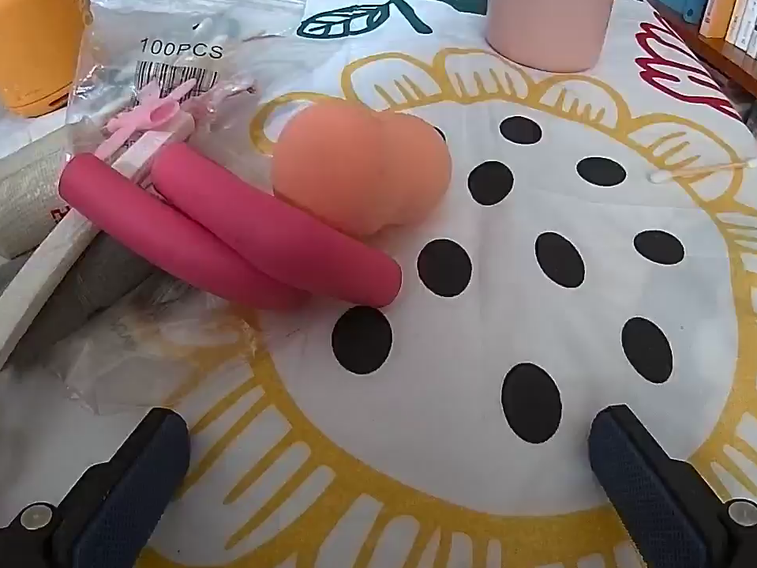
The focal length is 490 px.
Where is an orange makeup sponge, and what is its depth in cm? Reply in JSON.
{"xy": [359, 168], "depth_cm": 11.6}
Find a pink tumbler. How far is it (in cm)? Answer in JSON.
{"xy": [556, 8], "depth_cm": 19.2}
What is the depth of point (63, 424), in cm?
11.0
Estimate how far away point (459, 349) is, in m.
0.125
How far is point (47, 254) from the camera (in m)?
0.110
